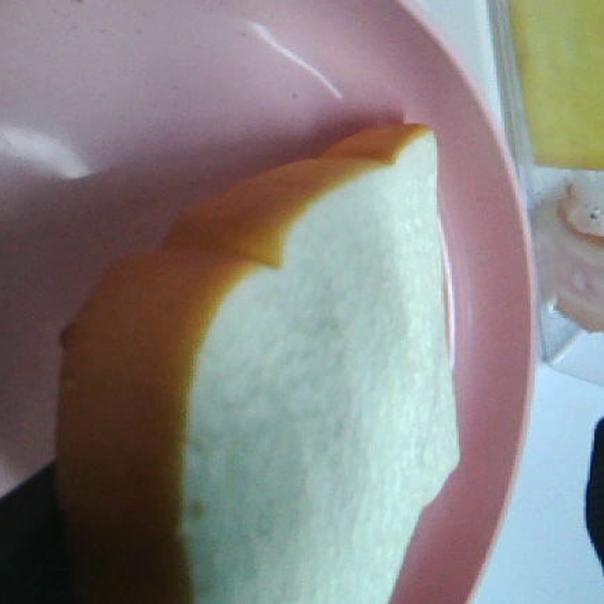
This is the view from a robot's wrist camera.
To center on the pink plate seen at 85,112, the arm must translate left.
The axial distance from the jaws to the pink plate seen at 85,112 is 4 cm.
